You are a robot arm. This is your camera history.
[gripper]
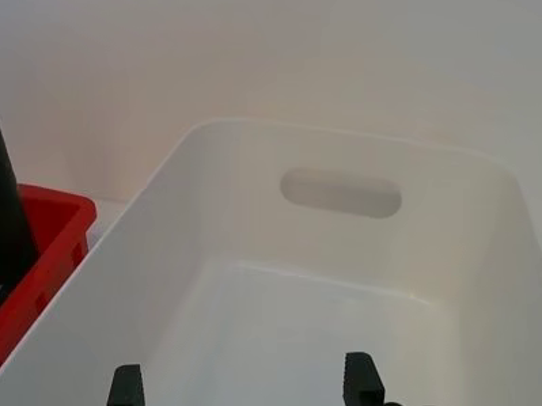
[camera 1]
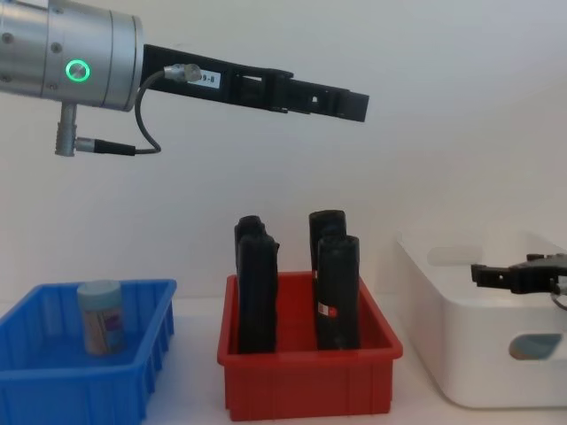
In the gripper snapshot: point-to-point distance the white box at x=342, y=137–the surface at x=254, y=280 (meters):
0.118
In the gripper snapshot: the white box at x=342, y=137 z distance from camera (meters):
0.335
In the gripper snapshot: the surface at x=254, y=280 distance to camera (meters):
0.378
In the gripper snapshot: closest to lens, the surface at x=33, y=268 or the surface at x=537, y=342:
surface at x=537, y=342
